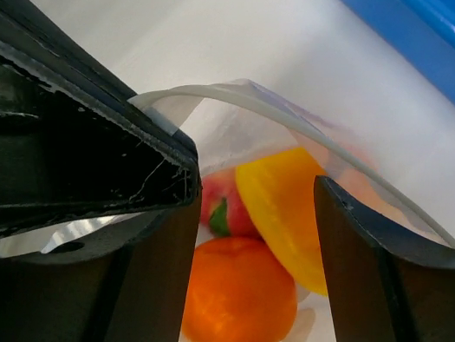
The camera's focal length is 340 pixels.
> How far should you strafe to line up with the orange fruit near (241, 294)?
1.1 cm left
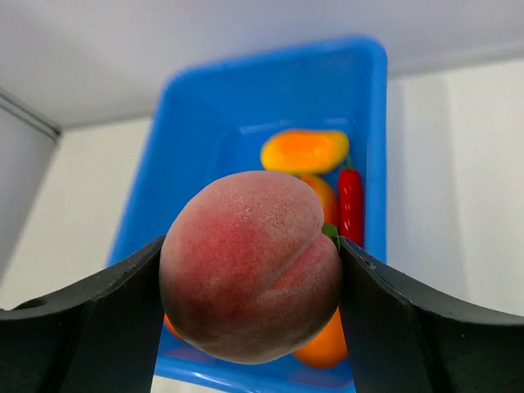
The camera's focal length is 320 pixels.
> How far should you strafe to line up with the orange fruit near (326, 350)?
6.4 cm right
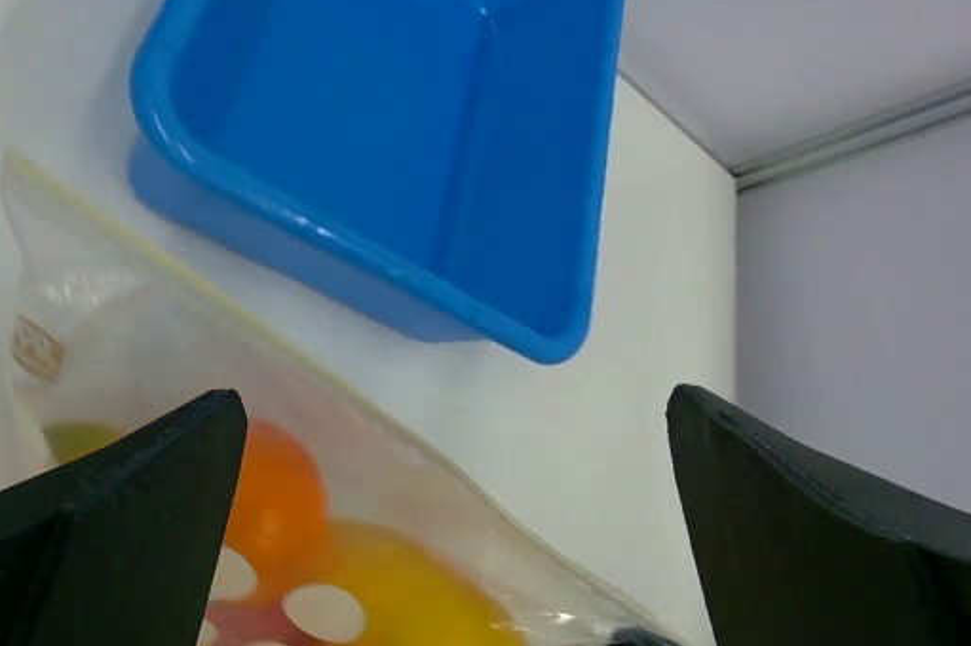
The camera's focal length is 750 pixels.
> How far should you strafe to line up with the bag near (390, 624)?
2.1 cm left
